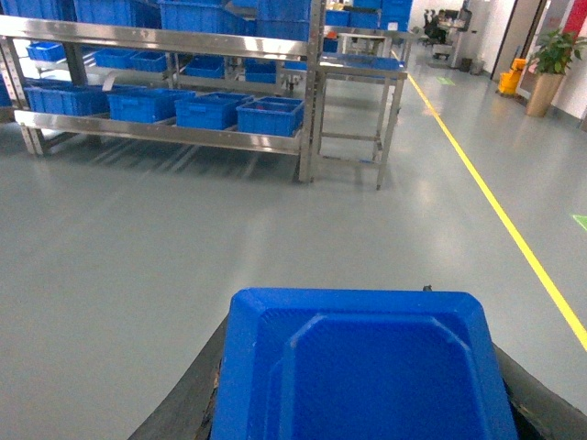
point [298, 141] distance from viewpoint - 227.1cm
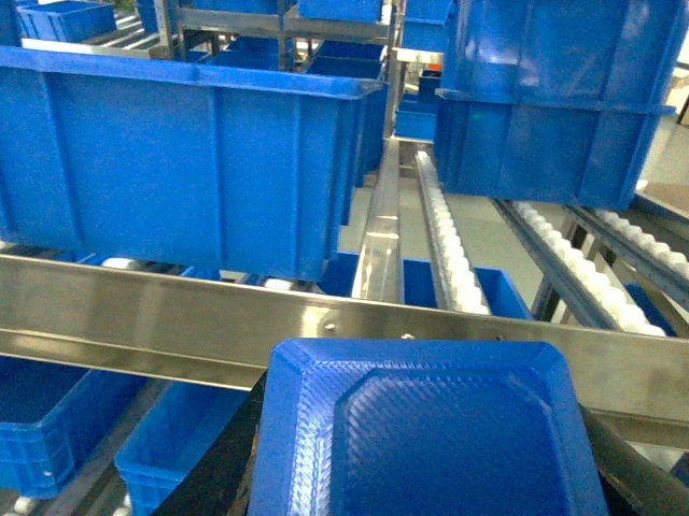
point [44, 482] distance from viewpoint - 70.1cm
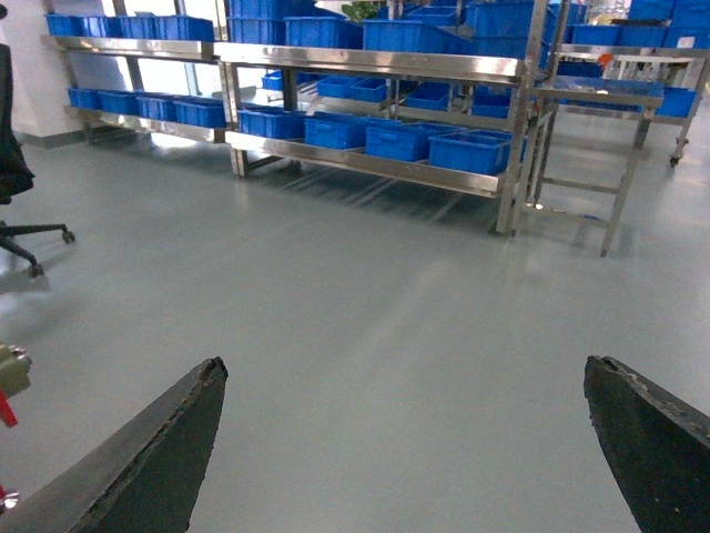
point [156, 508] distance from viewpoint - 7.3cm
